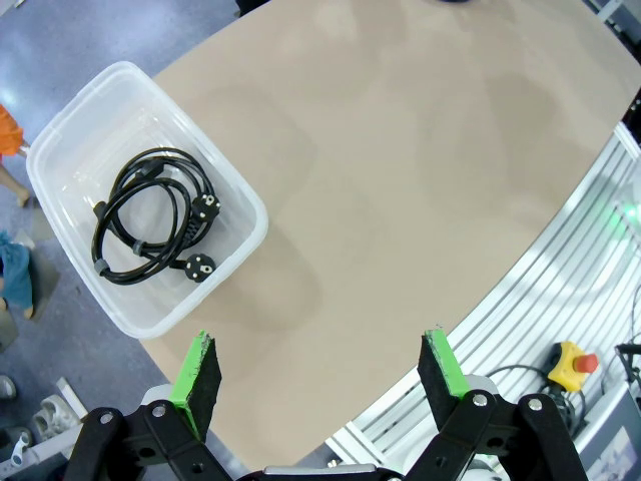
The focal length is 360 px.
What depth does the camera see pixel <77, 79> at?
~1488 mm.
Give the 3D distance separating pixel <334, 63> and pixel <600, 455>.
~950 mm.
Check whether the distance from the camera to pixel <334, 63> is below 300 mm. Yes or no?
No.
Camera distance of pixel <313, 16>?
~539 mm.
Please tell me the depth of pixel <600, 455> as seen from the camera.
~521 mm.
